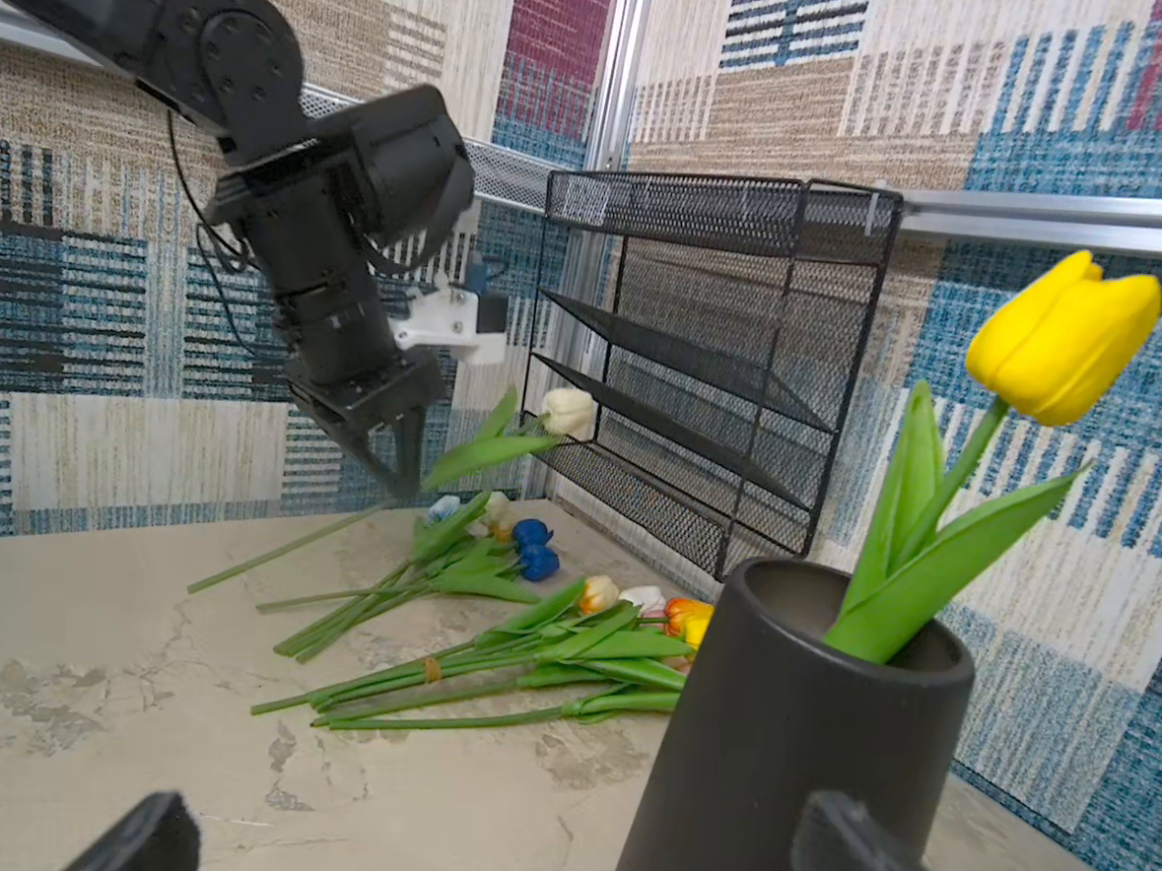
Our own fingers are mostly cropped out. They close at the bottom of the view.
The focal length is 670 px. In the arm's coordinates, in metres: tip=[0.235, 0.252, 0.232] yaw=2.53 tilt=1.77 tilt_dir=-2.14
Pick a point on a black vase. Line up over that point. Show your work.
Black vase: pixel (792, 720)
Going straight down, the gripper lands: below the picture
Gap right in the picture: about 0.091 m
Gap up in the picture: about 0.085 m
Picture right, in the arm's axes = (cos(yaw), sin(yaw)) = (cos(2.53), sin(2.53)) = (-0.819, 0.574)
Picture up, in the arm's axes = (-sin(yaw), cos(yaw)) = (-0.574, -0.819)
Move = gap right * picture right + gap up * picture up = 0.091 * (-0.819, 0.574) + 0.085 * (-0.574, -0.819) = (-0.123, -0.017) m
Goal = tip + move = (0.235, 0.252) + (-0.123, -0.017) = (0.112, 0.235) m
Length of the move = sqrt((-0.123)^2 + (-0.017)^2) = 0.124 m
Lined up before moving (within 0.02 m)? 0.124 >= 0.02, so no
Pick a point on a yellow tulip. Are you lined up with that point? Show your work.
Yellow tulip: pixel (1055, 347)
Going straight down, the gripper lands: below the picture
Gap right in the picture: about 0.142 m
Gap up in the picture: about 0.104 m
Picture right, in the arm's axes = (cos(yaw), sin(yaw)) = (cos(2.53), sin(2.53)) = (-0.819, 0.574)
Picture up, in the arm's axes = (-sin(yaw), cos(yaw)) = (-0.574, -0.819)
Move = gap right * picture right + gap up * picture up = 0.142 * (-0.819, 0.574) + 0.104 * (-0.574, -0.819) = (-0.176, -0.004) m
Goal = tip + move = (0.235, 0.252) + (-0.176, -0.004) = (0.059, 0.248) m
Length of the move = sqrt((-0.176)^2 + (-0.004)^2) = 0.176 m
Lined up (within 0.02 m)? 0.176 >= 0.02, so no
